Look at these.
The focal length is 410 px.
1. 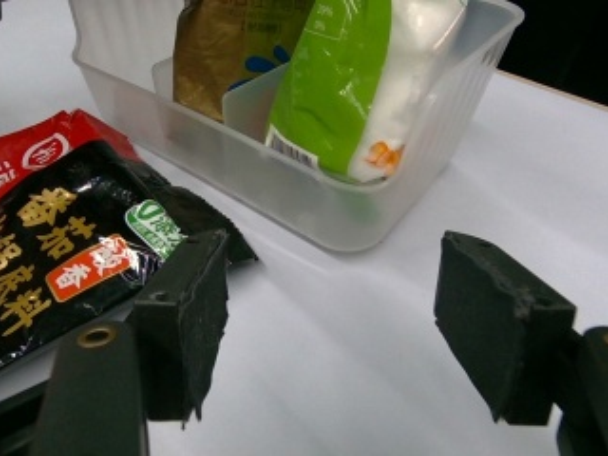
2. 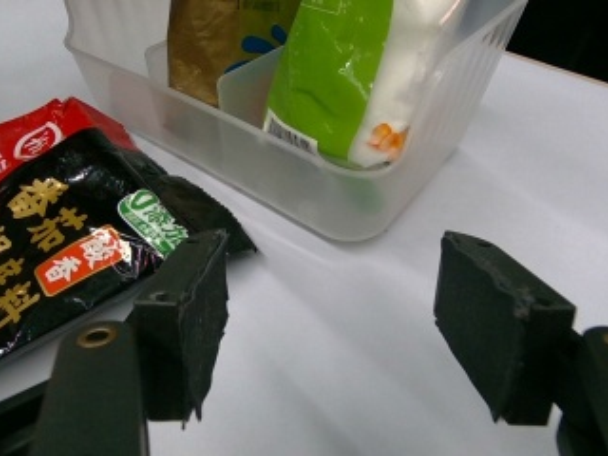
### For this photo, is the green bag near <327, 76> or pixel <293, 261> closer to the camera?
The green bag near <327, 76>

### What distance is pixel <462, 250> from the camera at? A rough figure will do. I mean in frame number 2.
~85 mm

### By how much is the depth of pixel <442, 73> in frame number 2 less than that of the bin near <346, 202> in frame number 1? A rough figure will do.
36 mm

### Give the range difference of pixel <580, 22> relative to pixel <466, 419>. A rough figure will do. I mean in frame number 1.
~996 mm

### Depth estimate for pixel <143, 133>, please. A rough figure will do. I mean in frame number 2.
~250 mm

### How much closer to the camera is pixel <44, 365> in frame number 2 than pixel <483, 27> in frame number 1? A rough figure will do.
70 mm

